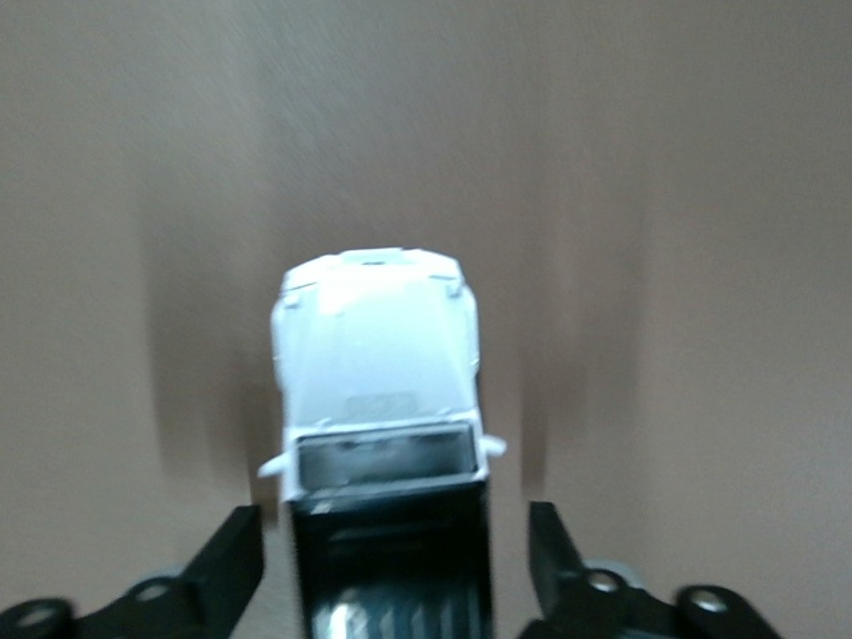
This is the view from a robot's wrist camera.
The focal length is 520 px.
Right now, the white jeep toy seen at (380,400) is 0.06 m from the gripper tips.
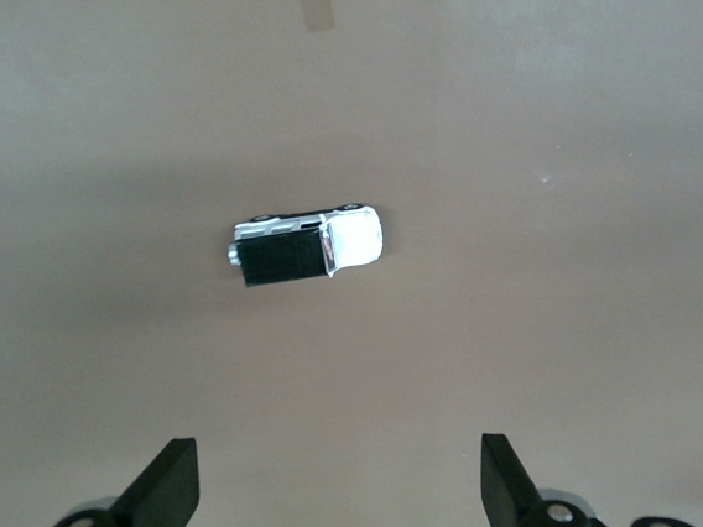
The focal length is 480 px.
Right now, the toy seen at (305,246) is 0.25 m from the gripper tips.
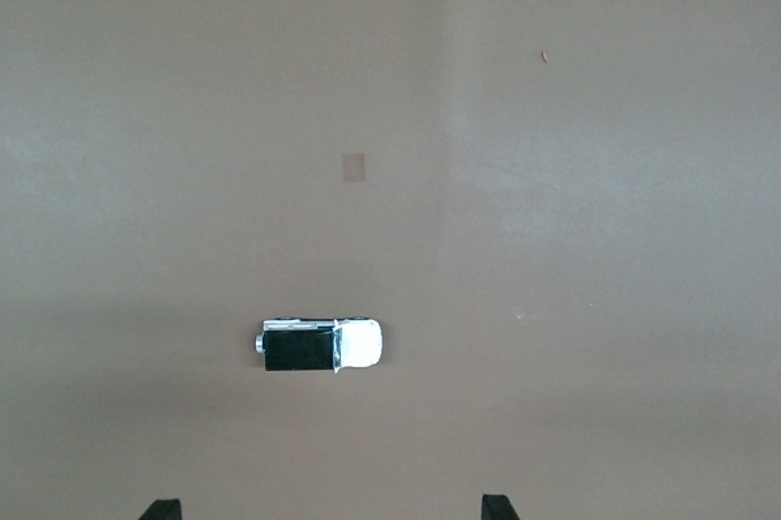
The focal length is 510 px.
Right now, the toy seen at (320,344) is 0.37 m from the gripper tips.
